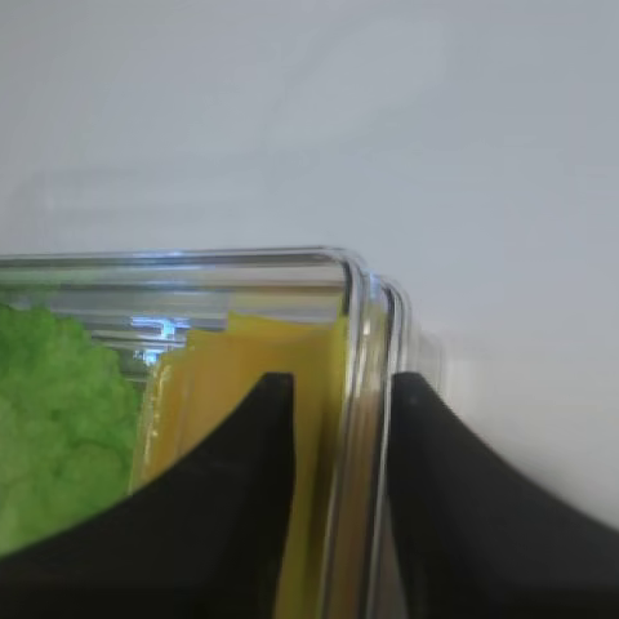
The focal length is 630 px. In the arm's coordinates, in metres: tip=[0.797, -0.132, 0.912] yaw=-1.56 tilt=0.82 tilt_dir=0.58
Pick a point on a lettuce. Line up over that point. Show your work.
Lettuce: pixel (34, 406)
Spot straight below the gripper: (352, 420)
Gap right in the image ≈ -0.135 m
Gap up in the image ≈ 0.011 m
Image right, in the arm's axes = (cos(yaw), sin(yaw)) = (cos(-1.56), sin(-1.56)) = (0.011, -1.000)
Image up, in the arm's axes = (-sin(yaw), cos(yaw)) = (1.000, 0.011)
Move = gap right × image right + gap up × image up = -0.135 × (0.011, -1.000) + 0.011 × (1.000, 0.011) = (0.010, 0.135) m
Goal = tip + move = (0.797, -0.132) + (0.010, 0.135) = (0.807, 0.003) m
Length of the move = √(0.010² + 0.135²) = 0.135 m
Lined up before the move (within 0.02 m)? 0.135 ≥ 0.02, so no
